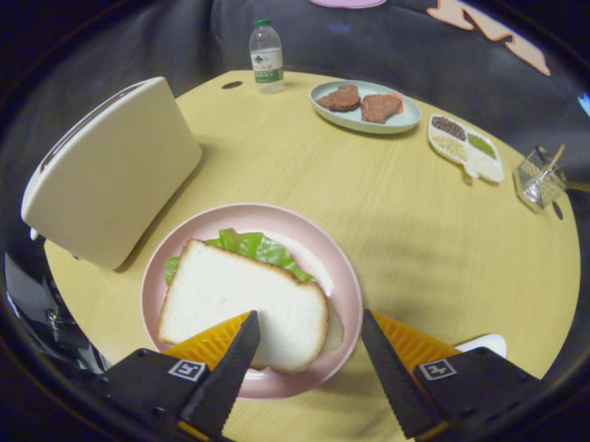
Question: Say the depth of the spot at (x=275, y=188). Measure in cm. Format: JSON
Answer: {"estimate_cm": 25.4}

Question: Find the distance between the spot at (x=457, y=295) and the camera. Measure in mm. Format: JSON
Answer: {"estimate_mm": 171}

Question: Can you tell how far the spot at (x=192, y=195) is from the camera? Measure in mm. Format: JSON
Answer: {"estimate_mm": 257}

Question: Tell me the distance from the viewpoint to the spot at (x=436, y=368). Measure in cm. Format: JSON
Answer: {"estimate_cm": 5.3}

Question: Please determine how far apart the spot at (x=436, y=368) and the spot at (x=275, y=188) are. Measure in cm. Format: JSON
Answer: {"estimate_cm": 24.2}

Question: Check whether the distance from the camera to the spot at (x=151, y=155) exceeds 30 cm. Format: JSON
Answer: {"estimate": false}

